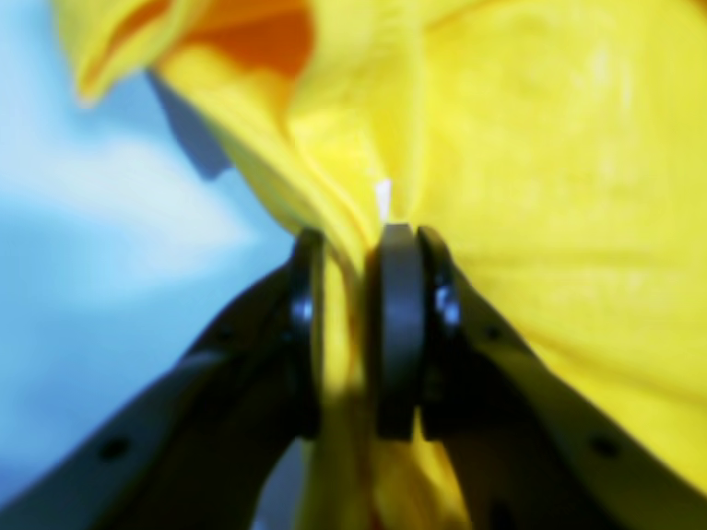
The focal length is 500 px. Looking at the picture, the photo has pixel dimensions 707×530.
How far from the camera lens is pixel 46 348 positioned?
0.14 meters

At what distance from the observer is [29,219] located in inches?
5.14

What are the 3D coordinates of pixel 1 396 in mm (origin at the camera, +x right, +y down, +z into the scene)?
(-99, 37, 142)

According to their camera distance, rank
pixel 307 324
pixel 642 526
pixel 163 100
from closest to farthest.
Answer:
pixel 642 526, pixel 307 324, pixel 163 100

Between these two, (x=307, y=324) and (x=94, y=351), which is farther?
(x=94, y=351)

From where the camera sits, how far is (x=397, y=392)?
0.09 meters

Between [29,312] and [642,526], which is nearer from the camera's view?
[642,526]

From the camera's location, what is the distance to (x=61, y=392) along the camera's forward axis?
0.14 metres

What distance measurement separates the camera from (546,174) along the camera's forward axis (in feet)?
0.40

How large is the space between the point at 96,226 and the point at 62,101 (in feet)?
0.10

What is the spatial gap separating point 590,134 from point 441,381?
0.248ft

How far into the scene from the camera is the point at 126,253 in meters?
0.13

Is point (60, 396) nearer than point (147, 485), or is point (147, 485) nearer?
point (147, 485)

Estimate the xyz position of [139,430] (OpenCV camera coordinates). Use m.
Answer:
(-0.027, 0.021, 0.063)

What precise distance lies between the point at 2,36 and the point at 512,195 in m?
0.13

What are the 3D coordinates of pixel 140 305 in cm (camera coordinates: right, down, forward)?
(-5.5, 1.1, 13.2)

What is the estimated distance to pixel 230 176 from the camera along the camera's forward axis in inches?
4.86

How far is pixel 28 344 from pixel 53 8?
0.09 metres

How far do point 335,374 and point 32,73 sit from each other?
0.334ft

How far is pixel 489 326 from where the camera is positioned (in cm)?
8.6

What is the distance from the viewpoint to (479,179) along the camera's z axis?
12.3 centimetres

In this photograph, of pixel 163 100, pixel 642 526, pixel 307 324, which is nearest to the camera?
pixel 642 526

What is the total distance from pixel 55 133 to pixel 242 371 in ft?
0.29
